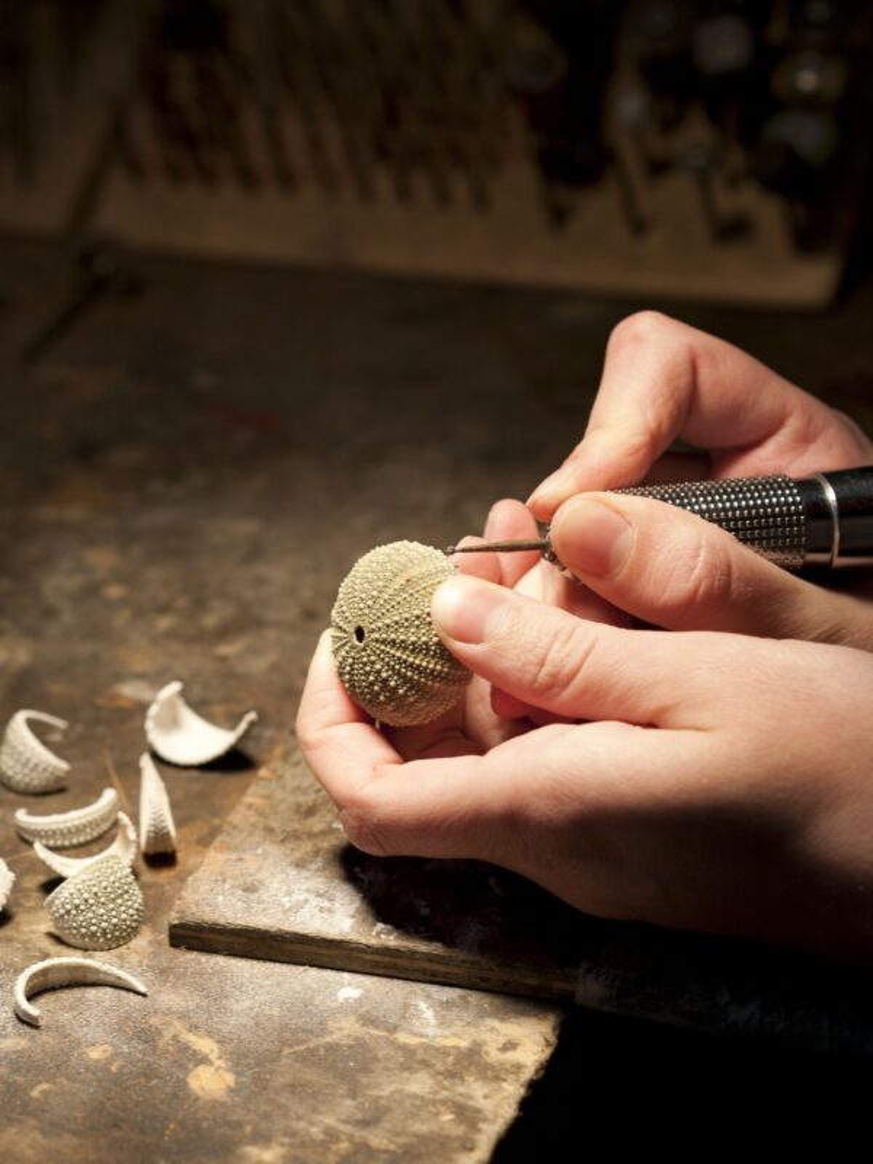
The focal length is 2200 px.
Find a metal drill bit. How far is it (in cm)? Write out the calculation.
Location: (504, 546)
Edge pixels: (445, 550), (550, 543)
Span in pixels = √((550 - 445)² + (550 - 543)²) = 105 px
Physical span ≈ 2.3 cm
Depth = focal length × physical span / span in pixels = 2200 × 2.3 / 105 = 48.2 cm
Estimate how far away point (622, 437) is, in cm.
52.0
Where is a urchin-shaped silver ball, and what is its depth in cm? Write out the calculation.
Location: (396, 636)
Edge pixels: (386, 546), (405, 725)
Span in pixels = √((405 - 386)² + (725 - 546)²) = 180 px
Physical span ≈ 3.9 cm
Depth = focal length × physical span / span in pixels = 2200 × 3.9 / 180 = 47.7 cm
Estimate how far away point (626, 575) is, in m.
0.466
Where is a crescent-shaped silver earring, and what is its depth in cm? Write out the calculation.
Location: (67, 978)
Edge pixels: (15, 991), (131, 974)
Span in pixels = √((131 - 15)² + (991 - 974)²) = 117 px
Physical span ≈ 2.5 cm
Depth = focal length × physical span / span in pixels = 2200 × 2.5 / 117 = 47.0 cm
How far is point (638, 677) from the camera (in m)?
0.455
